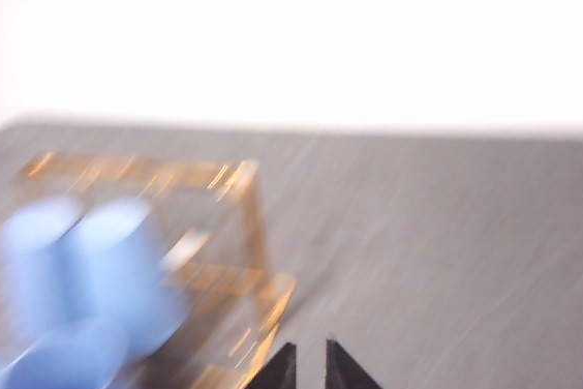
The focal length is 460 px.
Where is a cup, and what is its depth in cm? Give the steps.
Position in the image: (118, 244)
Opposite edges: (98, 207), (153, 351)
Size in the image = sqrt((153 - 98)^2 + (351 - 207)^2) = 154 px
True size: about 13.5 cm
Depth = focal length * true size / size in the image = 460 * 13.5 / 154 = 40.3 cm
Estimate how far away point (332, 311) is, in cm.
48.1
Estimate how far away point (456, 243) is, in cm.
54.0
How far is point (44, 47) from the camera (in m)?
0.871
